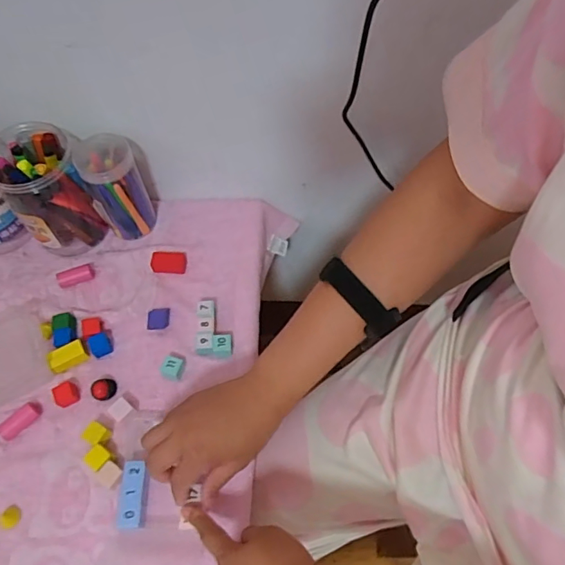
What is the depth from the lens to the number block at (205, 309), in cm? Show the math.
Edge pixels: (196, 308), (215, 308)
Real span parallel to the image plane: about 2.2 cm
Apparent span = 215 - 196 = 19 px
Focal length: about 490 px
Distance from the camera = focal length * real span / apparent span = 490 * 2.2 / 19 = 56.7 cm
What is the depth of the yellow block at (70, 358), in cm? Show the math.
Edge pixels: (48, 365), (85, 348)
Real span parallel to the image plane: about 4.8 cm
Apparent span = sqrt((85 - 48)^2 + (365 - 348)^2) = 41 px
Distance from the camera = focal length * real span / apparent span = 490 * 4.8 / 41 = 57.4 cm
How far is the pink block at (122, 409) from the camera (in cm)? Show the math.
Edge pixels: (111, 417), (128, 401)
Real span parallel to the image plane: about 2.6 cm
Apparent span = sqrt((128 - 111)^2 + (417 - 401)^2) = 23 px
Distance from the camera = focal length * real span / apparent span = 490 * 2.6 / 23 = 55.4 cm
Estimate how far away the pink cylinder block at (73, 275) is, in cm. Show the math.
Edge pixels: (57, 282), (95, 270)
Real span parallel to the image plane: about 5.2 cm
Apparent span = sqrt((95 - 57)^2 + (282 - 270)^2) = 40 px
Distance from the camera = focal length * real span / apparent span = 490 * 5.2 / 40 = 63.7 cm
